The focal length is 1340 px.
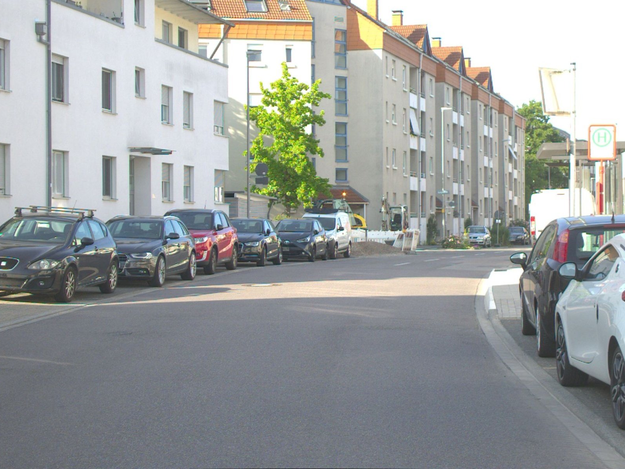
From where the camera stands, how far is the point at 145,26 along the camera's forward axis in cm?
4444

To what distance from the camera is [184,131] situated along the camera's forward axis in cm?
4836

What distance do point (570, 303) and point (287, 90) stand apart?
61.6 meters

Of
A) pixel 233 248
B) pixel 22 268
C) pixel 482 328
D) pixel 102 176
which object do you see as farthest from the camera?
pixel 102 176

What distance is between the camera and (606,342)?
10175 mm

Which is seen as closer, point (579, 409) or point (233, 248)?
point (579, 409)

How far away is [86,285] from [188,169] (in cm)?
2612

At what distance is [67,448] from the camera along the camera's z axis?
8.52 meters

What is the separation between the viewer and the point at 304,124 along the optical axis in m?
73.9

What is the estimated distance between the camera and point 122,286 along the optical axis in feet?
81.6

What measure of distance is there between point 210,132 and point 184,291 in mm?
26643

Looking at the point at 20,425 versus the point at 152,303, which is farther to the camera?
the point at 152,303

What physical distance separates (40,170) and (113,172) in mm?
5328

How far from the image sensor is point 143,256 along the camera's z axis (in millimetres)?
26783

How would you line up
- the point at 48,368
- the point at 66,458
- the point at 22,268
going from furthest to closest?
the point at 22,268, the point at 48,368, the point at 66,458

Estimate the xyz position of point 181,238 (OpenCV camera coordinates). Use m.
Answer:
(-2.77, 0.09, 28.39)

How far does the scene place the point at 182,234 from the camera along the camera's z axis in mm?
28276

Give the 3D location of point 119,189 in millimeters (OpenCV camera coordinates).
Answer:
(-6177, -1420, 42731)

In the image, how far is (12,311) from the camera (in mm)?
19800

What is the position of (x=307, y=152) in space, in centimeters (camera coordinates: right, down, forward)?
(-26, -446, 7351)

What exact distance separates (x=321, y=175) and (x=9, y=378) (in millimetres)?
60729

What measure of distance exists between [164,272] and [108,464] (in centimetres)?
1933

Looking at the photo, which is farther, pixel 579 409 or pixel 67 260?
pixel 67 260
